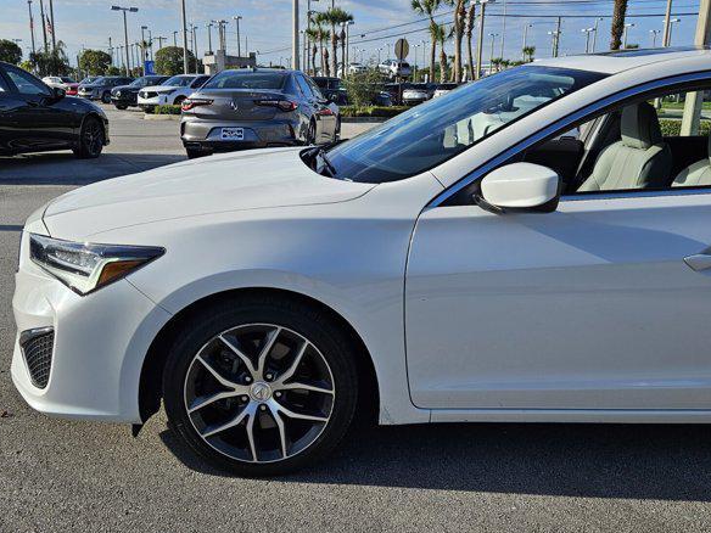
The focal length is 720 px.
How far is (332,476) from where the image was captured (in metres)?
2.87

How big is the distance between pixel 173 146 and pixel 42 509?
13382 mm

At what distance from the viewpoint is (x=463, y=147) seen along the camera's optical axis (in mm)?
2794

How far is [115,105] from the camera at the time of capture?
34.8m

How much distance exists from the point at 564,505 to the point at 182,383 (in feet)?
4.92

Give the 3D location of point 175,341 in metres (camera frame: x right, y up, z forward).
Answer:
(-0.66, -0.28, 2.66)

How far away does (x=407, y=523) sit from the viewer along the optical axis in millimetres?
2576

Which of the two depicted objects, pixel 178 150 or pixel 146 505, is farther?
pixel 178 150

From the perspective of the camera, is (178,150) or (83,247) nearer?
(83,247)

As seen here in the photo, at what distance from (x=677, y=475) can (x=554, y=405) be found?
657 mm

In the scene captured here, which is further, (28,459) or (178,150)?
(178,150)

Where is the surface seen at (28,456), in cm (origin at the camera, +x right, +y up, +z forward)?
(-134, -78, 294)

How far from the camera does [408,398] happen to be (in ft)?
8.96

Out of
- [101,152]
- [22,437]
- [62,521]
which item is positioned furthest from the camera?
[101,152]

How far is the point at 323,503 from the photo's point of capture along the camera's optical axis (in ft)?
8.83

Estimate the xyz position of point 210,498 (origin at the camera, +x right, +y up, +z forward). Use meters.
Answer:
(-0.55, -0.87, 2.70)

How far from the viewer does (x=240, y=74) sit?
36.5 ft

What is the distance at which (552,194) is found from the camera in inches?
98.5

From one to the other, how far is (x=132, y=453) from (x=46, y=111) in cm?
972

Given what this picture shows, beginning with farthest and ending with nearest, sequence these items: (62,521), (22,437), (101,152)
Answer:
(101,152), (22,437), (62,521)

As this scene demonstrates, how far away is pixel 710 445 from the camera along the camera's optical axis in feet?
10.5

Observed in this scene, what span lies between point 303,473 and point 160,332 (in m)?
0.81

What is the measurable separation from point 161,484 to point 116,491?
0.17 m
